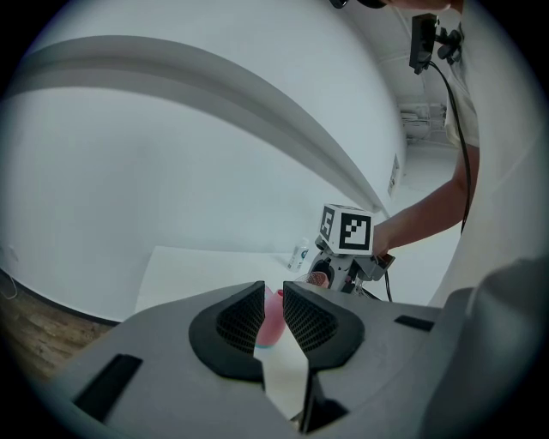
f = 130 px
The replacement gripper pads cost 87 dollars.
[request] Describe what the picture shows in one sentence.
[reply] A fisheye view shows dark ribbed gripper fingers around something pink, with a person's arm and a cube bearing black-and-white markers near a white table against a plain wall.
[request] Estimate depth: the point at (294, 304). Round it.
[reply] I'd estimate 3in.
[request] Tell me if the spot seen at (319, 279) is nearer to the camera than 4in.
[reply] no
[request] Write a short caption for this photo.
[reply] A hand-held gripper with a pink object between its fingers, beside a white table.
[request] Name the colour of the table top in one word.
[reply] White
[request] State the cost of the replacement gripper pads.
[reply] 87 dollars
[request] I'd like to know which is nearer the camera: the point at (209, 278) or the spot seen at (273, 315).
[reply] The spot seen at (273, 315) is closest.
